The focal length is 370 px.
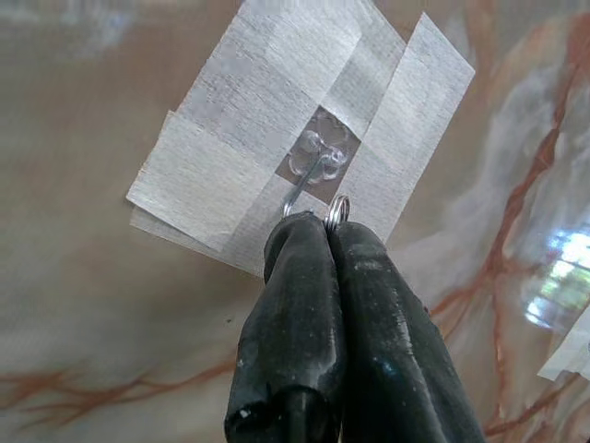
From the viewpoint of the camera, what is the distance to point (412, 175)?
14.7 cm

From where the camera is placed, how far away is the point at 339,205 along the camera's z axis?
13.1cm

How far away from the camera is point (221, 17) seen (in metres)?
0.097

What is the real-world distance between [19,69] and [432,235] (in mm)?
157

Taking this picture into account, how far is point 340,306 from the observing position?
64 mm

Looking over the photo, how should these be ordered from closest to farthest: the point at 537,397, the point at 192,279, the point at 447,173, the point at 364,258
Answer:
1. the point at 364,258
2. the point at 192,279
3. the point at 447,173
4. the point at 537,397

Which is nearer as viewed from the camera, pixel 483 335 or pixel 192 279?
pixel 192 279

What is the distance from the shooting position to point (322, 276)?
0.067 m

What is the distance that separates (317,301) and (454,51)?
117 millimetres

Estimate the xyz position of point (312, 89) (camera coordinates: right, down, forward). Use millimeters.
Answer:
(7, -39, 115)

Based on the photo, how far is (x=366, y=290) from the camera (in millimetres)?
64

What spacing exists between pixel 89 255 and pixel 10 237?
1.9 centimetres

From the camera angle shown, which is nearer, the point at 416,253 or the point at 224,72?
the point at 224,72

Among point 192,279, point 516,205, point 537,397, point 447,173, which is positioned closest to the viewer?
point 192,279

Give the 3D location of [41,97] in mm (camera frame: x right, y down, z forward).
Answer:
(-59, -27, 86)

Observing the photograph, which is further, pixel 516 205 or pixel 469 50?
pixel 516 205

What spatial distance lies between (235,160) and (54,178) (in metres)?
0.048

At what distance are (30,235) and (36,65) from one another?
0.043m

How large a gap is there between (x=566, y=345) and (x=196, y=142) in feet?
1.019

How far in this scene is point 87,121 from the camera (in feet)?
0.303

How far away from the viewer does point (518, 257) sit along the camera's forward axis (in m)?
0.203

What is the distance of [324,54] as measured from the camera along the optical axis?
4.42 inches

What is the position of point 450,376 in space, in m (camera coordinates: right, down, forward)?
(0.024, 0.025, 0.055)
